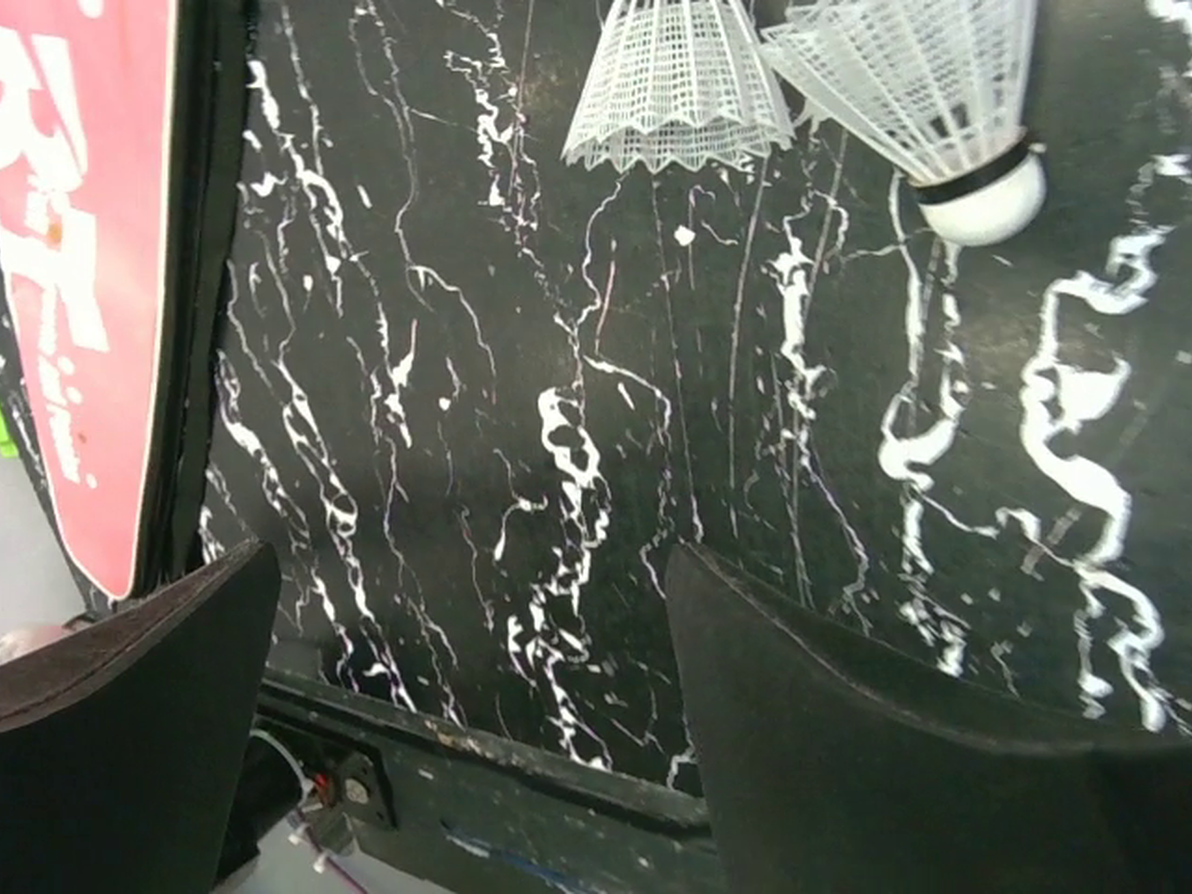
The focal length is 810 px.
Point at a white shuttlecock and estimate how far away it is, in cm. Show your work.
Location: (678, 103)
Endpoints: (585, 85), (779, 85)
Span in the image = 779 − 585 = 194 px
Physical span ≈ 5.1 cm
Distance = focal length × physical span ÷ span in the image = 810 × 5.1 ÷ 194 = 21.3 cm
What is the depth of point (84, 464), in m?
0.565
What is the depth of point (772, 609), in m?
0.108
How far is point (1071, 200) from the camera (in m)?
0.206
